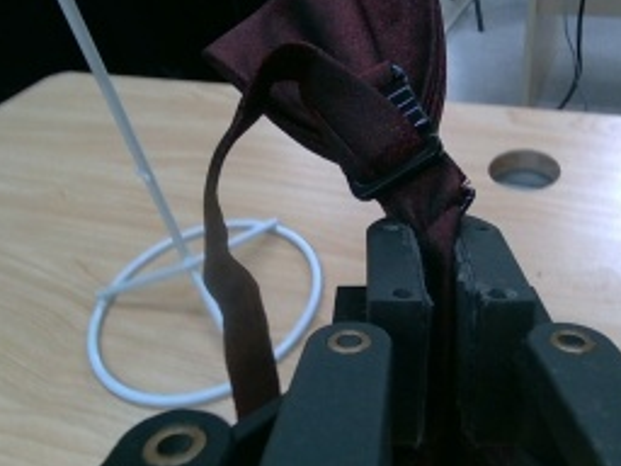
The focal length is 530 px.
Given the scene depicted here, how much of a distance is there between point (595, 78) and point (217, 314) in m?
1.703

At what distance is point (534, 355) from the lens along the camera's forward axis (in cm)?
6.6

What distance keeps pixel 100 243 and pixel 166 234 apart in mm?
46

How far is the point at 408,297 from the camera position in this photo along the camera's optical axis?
0.251ft

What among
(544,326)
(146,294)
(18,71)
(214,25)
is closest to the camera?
(544,326)

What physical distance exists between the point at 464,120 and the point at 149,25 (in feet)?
3.429

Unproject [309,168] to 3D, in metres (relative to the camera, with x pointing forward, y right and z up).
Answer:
(0.403, 0.001, 0.048)

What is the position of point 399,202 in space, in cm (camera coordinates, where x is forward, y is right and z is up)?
(10.5, 1.8, 0.6)

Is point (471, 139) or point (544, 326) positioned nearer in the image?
point (544, 326)

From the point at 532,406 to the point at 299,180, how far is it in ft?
1.087

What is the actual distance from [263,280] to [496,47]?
191.7 cm

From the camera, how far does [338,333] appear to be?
7.3 cm

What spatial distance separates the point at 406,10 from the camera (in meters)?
0.114

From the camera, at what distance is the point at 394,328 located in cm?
7.7

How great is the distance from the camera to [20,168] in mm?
494

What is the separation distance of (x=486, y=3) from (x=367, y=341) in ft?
8.372

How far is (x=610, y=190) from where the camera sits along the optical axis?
318 millimetres

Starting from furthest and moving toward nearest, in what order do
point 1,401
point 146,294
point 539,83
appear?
point 539,83
point 146,294
point 1,401

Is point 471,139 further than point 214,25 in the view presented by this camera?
No

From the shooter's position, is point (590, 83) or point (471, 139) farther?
point (590, 83)

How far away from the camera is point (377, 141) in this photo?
4.02 inches

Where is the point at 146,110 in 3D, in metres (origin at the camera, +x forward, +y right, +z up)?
(0.534, -0.154, 0.118)

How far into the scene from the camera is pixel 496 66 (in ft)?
5.955
